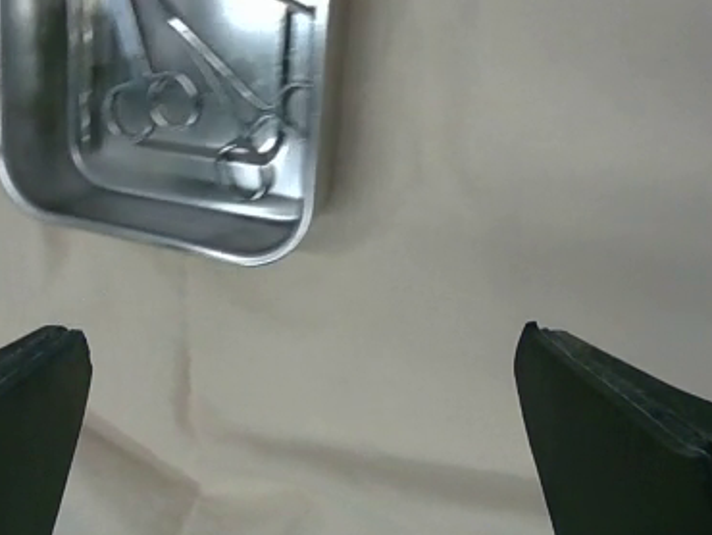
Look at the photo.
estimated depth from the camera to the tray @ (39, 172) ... 35.2 cm.
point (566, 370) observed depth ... 12.3 cm.
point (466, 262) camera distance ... 31.9 cm.
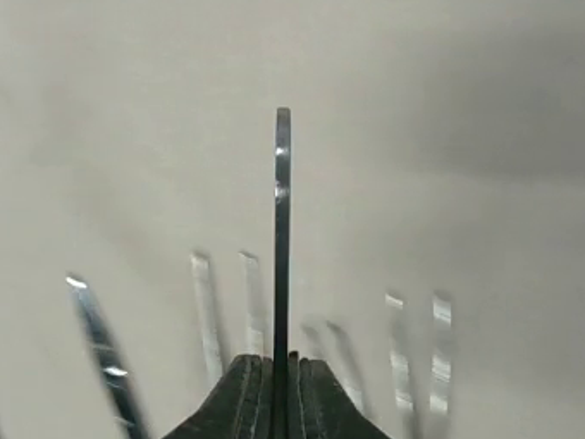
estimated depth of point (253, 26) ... 18.7 cm.
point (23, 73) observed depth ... 20.6 cm.
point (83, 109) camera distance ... 20.7 cm.
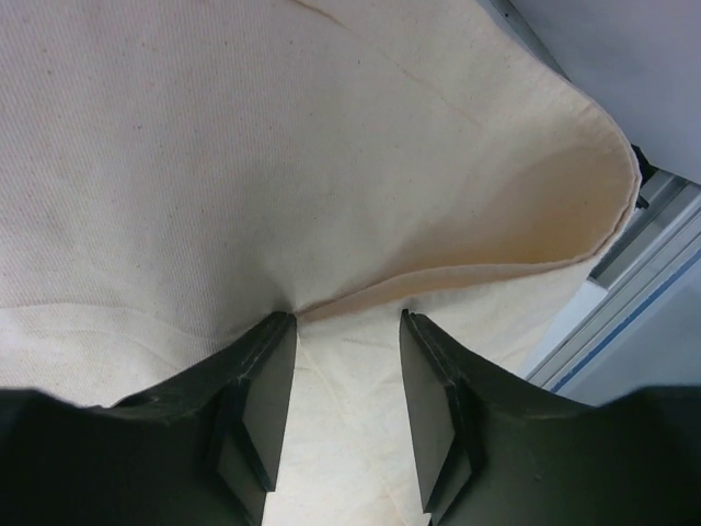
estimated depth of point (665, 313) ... 32.8 cm.
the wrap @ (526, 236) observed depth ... 15.8 cm.
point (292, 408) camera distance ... 18.5 cm.
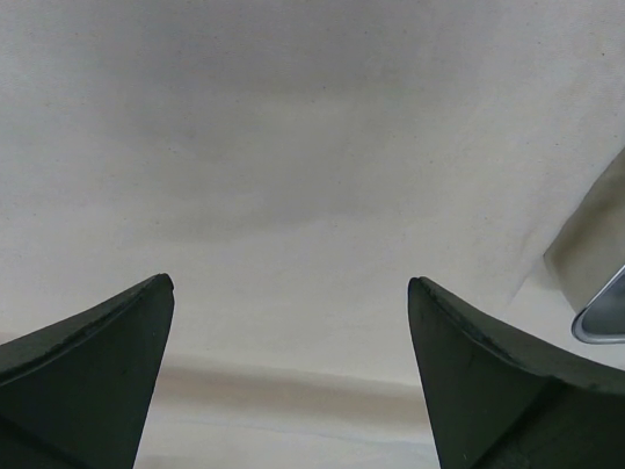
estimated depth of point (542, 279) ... 26.7 cm.
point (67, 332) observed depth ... 9.4 cm.
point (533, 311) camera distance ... 29.0 cm.
